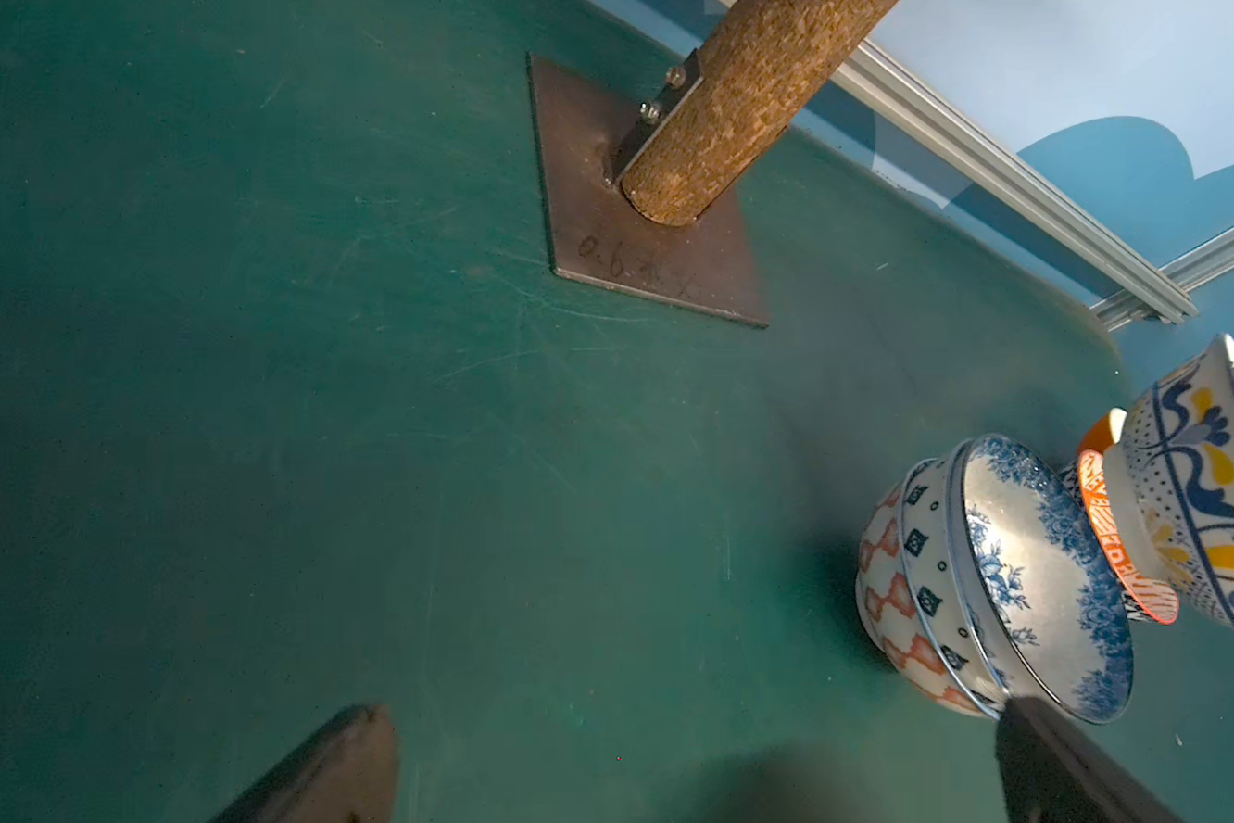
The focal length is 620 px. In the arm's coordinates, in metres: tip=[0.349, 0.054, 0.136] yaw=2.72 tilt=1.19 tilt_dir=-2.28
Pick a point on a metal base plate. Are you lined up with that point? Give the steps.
Metal base plate: pixel (688, 269)
Going straight down, the gripper lands at: (442, 765)
Offset right in the picture ≈ 0.078 m
Offset up in the picture ≈ 0.215 m
Picture right, in the arm's axes = (cos(yaw), sin(yaw)) = (cos(2.72), sin(2.72)) = (-0.912, 0.409)
Picture up, in the arm's axes = (-sin(yaw), cos(yaw)) = (-0.409, -0.912)
Move = offset right × picture right + offset up × picture up = 0.078 × (-0.912, 0.409) + 0.215 × (-0.409, -0.912) = (-0.159, -0.164) m
New position = tip + move = (0.349, 0.054) + (-0.159, -0.164) = (0.190, -0.110) m
Distance to move = √((-0.159)² + (-0.164)²) = 0.228 m
Lined up (within 0.02 m)? 0.228 ≥ 0.02, so no
